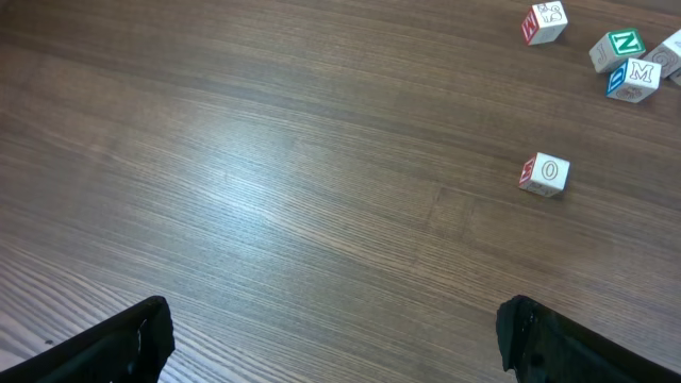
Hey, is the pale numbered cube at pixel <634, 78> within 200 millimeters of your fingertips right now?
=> no
